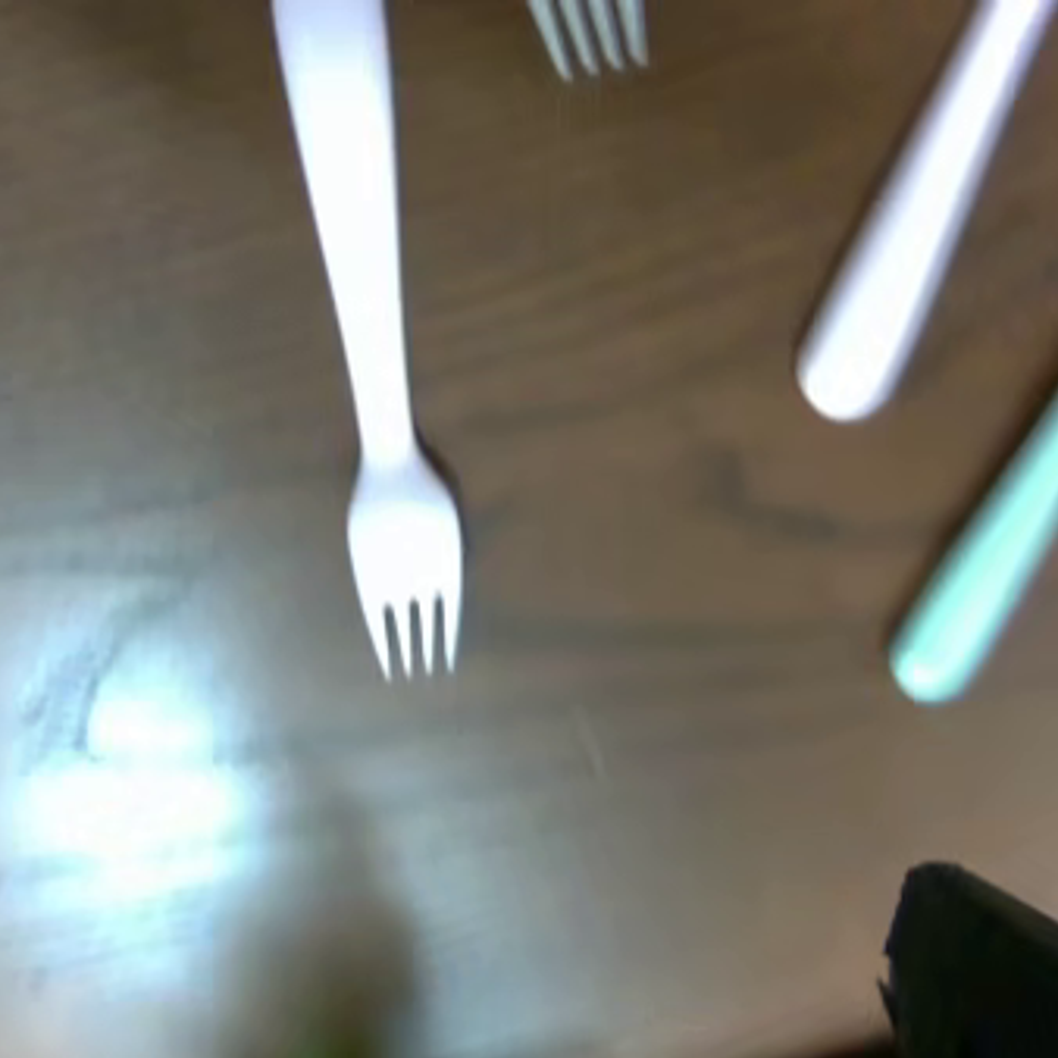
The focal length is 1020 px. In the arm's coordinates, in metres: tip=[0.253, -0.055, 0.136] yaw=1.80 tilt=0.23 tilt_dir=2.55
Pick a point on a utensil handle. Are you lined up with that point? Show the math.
Utensil handle: at (890, 280)
Going straight down, the gripper lands at: (301, 535)
Error right in the picture ≈ 0.139 m
Error up in the picture ≈ 0.059 m
Picture right, in the arm's axes = (cos(yaw), sin(yaw)) = (cos(1.80), sin(1.80)) = (-0.227, 0.974)
Picture up, in the arm's axes = (-sin(yaw), cos(yaw)) = (-0.974, -0.227)
Move = error right × picture right + error up × picture up = 0.139 × (-0.227, 0.974) + 0.059 × (-0.974, -0.227) = (-0.089, 0.122) m
New position = tip + move = (0.253, -0.055) + (-0.089, 0.122) = (0.164, 0.067) m
Distance to move = √((-0.089)² + 0.122²) = 0.151 m
Lined up (within 0.02 m)? 0.151 ≥ 0.02, so no
